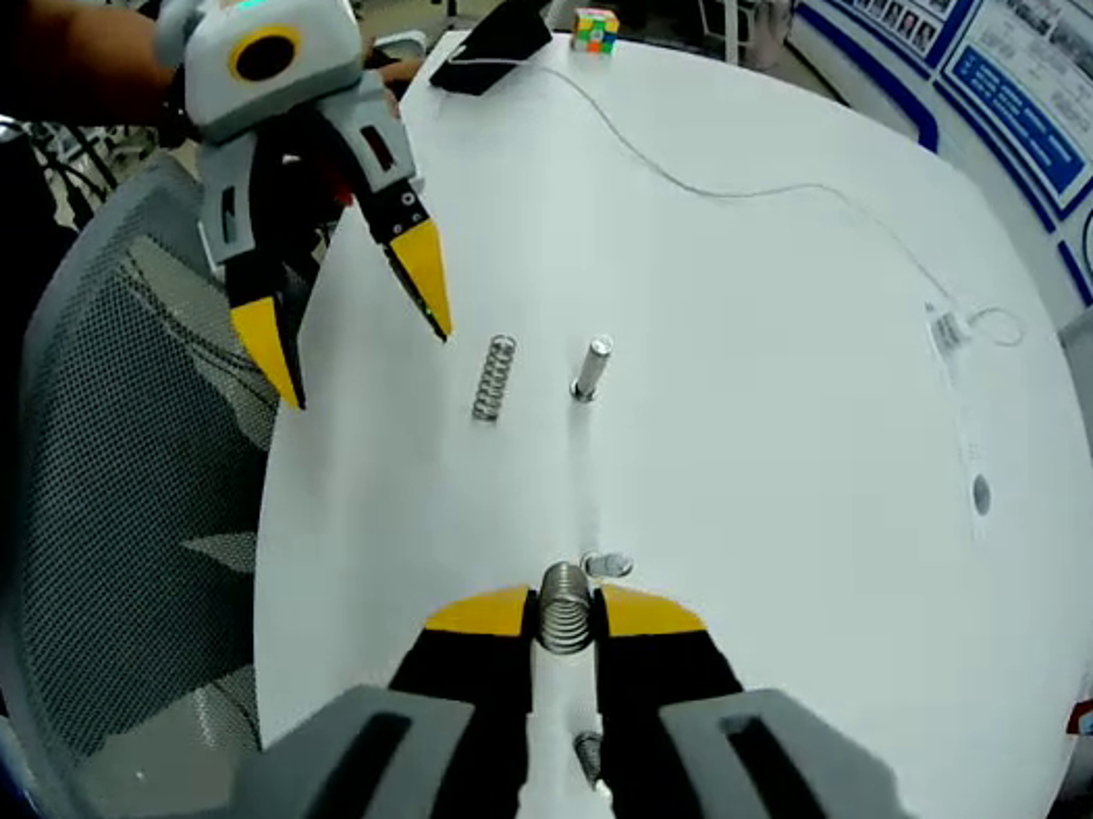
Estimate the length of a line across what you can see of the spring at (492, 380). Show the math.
Real size ≈ 5.4 cm
Edge pixels: (482, 420), (505, 336)
Size in pixels = √((505 − 482)² + (420 − 336)²) = 87 px
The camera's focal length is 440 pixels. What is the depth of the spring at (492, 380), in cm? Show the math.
Distance from the camera = focal length × real size / size in pixels = 440 × 5.4 / 87 = 27.3 cm
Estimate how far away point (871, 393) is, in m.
0.296
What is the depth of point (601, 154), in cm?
37.3
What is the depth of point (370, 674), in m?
0.183
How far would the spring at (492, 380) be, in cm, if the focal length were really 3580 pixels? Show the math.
Distance from the camera = focal length × real size / size in pixels = 3580 × 5.4 / 87 = 222.2 cm
